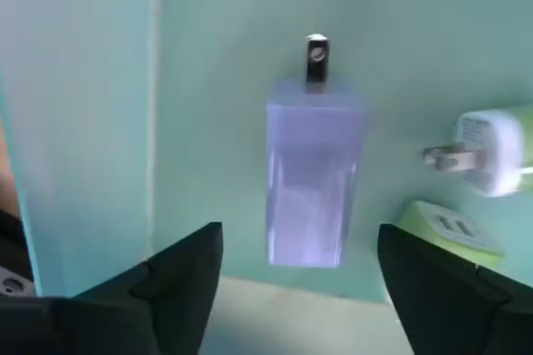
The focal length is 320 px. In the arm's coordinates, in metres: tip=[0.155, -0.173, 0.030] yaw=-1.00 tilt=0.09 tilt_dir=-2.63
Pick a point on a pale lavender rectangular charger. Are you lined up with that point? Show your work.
Pale lavender rectangular charger: at (311, 173)
Where the gripper would land: (298, 234)
Gap right in the picture ~ 0.003 m
Gap up in the picture ~ 0.024 m
Picture right, in the arm's axes = (cos(yaw), sin(yaw)) = (cos(-1.00), sin(-1.00)) = (0.540, -0.841)
Picture up, in the arm's axes = (-sin(yaw), cos(yaw)) = (0.841, 0.540)
Move = gap right * picture right + gap up * picture up = 0.003 * (0.540, -0.841) + 0.024 * (0.841, 0.540) = (0.022, 0.010) m
Target = tip + move = (0.155, -0.173) + (0.022, 0.010) = (0.177, -0.163) m
Distance to move = sqrt(0.022**2 + 0.010**2) = 0.024 m
Lined up (within 0.02 m)? 0.024 >= 0.02, so no
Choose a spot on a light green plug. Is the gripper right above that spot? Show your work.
Light green plug: at (522, 148)
Where the gripper would land: (298, 234)
Gap right in the picture ~ 0.077 m
Gap up in the picture ~ 0.028 m
Picture right, in the arm's axes = (cos(yaw), sin(yaw)) = (cos(-1.00), sin(-1.00)) = (0.540, -0.841)
Picture up, in the arm's axes = (-sin(yaw), cos(yaw)) = (0.841, 0.540)
Move = gap right * picture right + gap up * picture up = 0.077 * (0.540, -0.841) + 0.028 * (0.841, 0.540) = (0.065, -0.050) m
Target = tip + move = (0.155, -0.173) + (0.065, -0.050) = (0.220, -0.223) m
Distance to move = sqrt(0.065**2 + (-0.050)**2) = 0.082 m
Lined up (within 0.02 m)? 0.082 >= 0.02, so no
